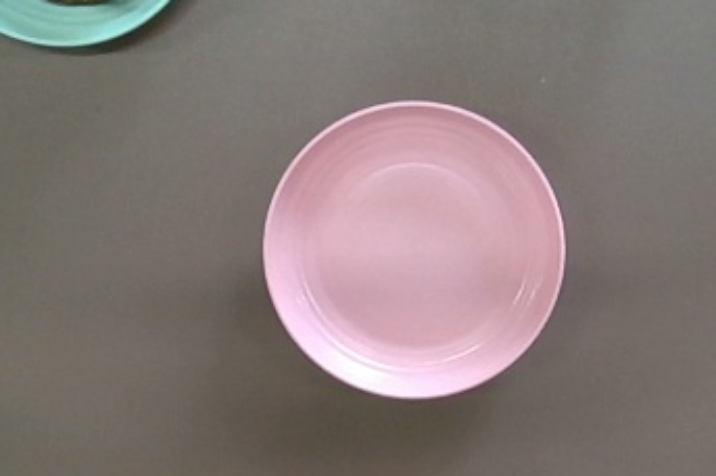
camera to the pink plate distance pls -> Roughly 21.8 inches.
Do you know how wide the pink plate is? -> 7.7 inches wide.
